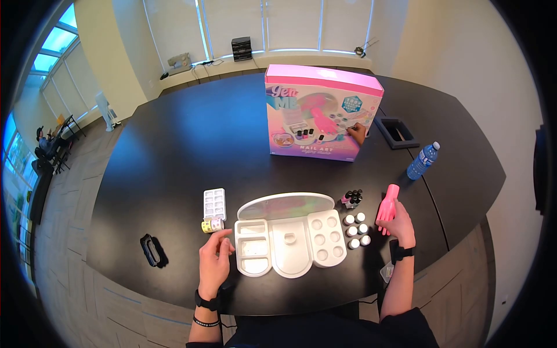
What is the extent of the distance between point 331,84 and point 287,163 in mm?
327

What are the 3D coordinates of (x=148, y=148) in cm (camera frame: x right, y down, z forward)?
(-177.4, -29.7, 200.9)

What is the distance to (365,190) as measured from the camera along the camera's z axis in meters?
0.57

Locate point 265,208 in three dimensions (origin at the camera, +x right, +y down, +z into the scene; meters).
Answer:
(-0.027, 0.107, 0.491)

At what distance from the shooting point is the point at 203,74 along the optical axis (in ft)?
6.88

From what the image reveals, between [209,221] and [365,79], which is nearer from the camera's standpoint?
[365,79]

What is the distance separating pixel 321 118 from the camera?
47.9cm

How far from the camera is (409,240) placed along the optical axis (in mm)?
321

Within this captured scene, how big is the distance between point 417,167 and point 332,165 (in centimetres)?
35.1

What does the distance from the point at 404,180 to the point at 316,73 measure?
1.748 ft

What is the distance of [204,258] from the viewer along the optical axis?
32.0cm

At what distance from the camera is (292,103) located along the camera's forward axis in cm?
44.7

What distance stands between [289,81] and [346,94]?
14.8 centimetres

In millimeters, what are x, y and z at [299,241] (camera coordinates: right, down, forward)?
(62, 188, 439)

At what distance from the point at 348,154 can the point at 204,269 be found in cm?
55.4

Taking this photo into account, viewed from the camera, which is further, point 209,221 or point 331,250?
point 209,221

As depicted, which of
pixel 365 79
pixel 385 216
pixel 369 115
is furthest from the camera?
pixel 385 216

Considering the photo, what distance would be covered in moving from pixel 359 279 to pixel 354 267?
0.159 feet

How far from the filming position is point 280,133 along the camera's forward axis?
0.55 meters

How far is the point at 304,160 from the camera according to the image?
2.105ft

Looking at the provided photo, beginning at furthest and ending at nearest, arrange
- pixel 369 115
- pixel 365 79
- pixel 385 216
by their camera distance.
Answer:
pixel 385 216 → pixel 369 115 → pixel 365 79

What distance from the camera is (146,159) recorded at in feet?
6.60
